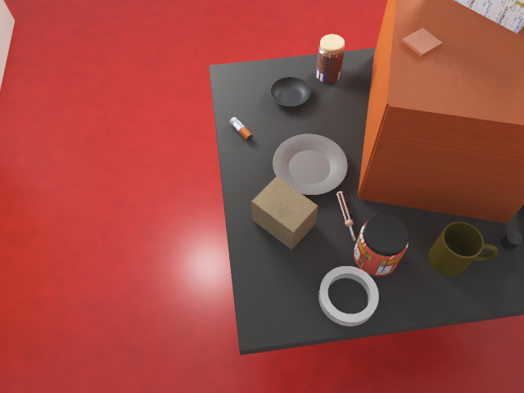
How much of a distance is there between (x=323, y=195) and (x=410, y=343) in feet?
2.321

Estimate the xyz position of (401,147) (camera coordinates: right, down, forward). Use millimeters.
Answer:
(239, -84, 802)

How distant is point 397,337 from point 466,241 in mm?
656

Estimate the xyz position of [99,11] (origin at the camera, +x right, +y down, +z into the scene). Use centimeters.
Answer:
(-77.9, -88.5, 223.9)

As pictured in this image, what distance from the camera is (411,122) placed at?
29.32 inches

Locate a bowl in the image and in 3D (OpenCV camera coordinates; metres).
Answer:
[290,92], at (0.067, -0.249, 1.116)

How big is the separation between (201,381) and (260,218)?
70.1 centimetres

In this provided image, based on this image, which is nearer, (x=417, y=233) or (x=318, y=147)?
(x=417, y=233)

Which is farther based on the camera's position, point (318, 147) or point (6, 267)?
point (6, 267)

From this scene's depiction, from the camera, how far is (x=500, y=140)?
738 millimetres

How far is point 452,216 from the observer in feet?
3.085

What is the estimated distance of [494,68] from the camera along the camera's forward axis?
76.5 cm

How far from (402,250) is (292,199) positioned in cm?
21.7

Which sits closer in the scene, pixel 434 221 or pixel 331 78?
pixel 434 221

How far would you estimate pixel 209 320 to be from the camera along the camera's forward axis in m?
1.459

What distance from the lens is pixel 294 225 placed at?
85.0 cm

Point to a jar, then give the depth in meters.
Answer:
[381, 244], 0.798 meters

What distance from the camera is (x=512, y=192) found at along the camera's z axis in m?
0.845

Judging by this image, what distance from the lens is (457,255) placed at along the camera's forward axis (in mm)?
804
